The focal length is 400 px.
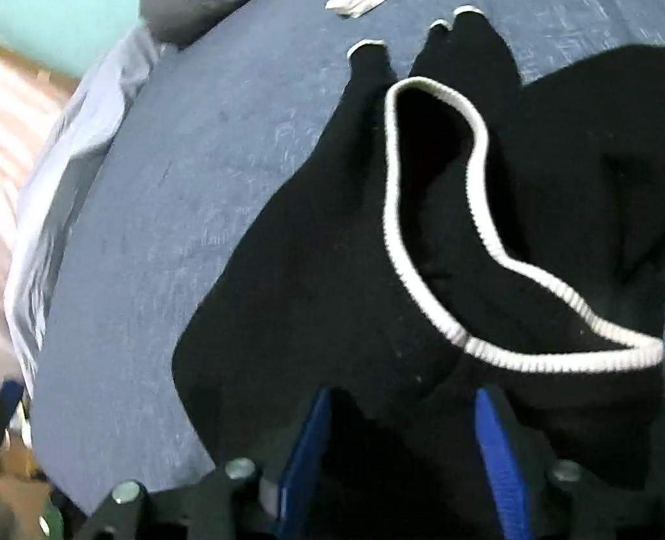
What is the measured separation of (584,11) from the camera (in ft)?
0.761

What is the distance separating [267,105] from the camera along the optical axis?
452 mm

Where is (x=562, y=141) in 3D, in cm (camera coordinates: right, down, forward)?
(10.6, -6.4, 15.8)

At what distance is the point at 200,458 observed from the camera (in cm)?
30.9

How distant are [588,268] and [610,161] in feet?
0.175

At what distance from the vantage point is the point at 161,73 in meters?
0.961

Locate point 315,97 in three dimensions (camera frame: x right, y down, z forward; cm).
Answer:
(-2.4, -18.3, 39.3)

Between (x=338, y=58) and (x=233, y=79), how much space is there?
25.1cm

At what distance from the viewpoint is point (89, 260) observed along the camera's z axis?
0.677m

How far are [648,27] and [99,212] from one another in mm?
947

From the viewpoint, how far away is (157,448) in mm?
354

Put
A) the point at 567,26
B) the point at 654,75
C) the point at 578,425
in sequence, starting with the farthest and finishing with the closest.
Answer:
the point at 567,26 → the point at 654,75 → the point at 578,425

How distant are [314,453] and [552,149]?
165 mm

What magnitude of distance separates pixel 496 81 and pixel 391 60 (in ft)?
0.454

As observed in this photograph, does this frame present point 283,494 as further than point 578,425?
No

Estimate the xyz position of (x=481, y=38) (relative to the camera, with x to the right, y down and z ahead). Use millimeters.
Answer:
(111, -191, 265)

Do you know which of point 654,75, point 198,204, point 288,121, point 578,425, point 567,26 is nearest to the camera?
point 578,425

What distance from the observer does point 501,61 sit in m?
0.250

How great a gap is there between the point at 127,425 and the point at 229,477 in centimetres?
42.6

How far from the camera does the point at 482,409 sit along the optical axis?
9.8cm

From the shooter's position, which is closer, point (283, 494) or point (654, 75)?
point (283, 494)

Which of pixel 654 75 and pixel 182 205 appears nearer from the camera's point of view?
pixel 654 75

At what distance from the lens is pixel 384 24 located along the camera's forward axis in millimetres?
383
